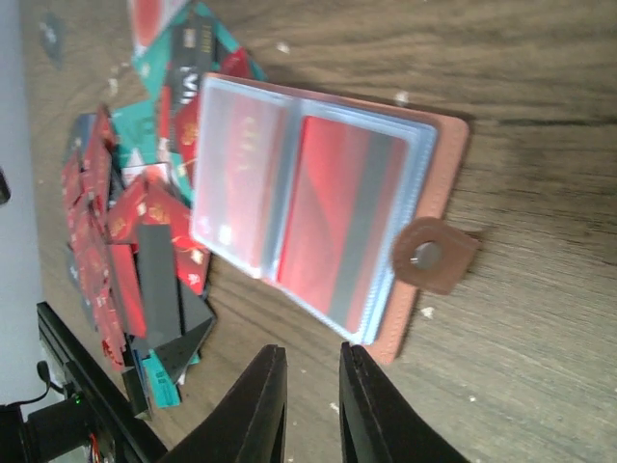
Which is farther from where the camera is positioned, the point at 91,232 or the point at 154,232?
the point at 91,232

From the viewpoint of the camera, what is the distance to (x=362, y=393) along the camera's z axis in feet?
0.227

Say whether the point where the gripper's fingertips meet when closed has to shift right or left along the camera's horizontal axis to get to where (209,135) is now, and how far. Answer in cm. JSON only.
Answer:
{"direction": "left", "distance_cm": 5.5}

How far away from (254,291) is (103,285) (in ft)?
0.740

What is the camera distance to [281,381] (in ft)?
0.276

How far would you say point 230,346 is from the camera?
0.254 m

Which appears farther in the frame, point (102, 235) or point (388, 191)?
point (102, 235)

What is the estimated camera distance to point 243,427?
0.188ft

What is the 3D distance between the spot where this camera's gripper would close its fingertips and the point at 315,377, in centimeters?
11.3

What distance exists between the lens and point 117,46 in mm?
326

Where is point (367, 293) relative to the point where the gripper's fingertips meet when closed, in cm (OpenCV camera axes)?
(2.4, -0.8, 6.3)

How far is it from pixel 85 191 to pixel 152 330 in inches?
7.48

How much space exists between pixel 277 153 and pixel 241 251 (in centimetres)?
5.9

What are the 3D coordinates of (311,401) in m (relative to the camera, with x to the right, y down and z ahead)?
(0.003, 0.093, 0.205)

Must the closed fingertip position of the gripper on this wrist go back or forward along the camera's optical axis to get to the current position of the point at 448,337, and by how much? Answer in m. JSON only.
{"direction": "forward", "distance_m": 0.051}

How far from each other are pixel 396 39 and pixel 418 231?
86 mm

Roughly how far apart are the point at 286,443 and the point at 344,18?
22.9cm

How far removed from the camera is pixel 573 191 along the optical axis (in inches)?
4.45

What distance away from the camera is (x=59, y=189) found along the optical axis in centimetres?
50.2

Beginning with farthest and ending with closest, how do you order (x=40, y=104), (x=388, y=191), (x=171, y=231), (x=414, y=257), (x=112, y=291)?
(x=40, y=104)
(x=112, y=291)
(x=171, y=231)
(x=388, y=191)
(x=414, y=257)

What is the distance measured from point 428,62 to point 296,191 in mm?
77

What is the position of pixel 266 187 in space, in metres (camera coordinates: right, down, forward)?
(-0.020, -0.022, 0.186)

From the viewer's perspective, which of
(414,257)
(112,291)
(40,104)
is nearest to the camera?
(414,257)

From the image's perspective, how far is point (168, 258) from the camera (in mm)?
283

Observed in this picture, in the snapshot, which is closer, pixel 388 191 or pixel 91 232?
pixel 388 191

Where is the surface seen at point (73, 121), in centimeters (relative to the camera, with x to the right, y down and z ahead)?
(-26.8, -12.7, 42.9)

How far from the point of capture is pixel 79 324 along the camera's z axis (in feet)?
1.649
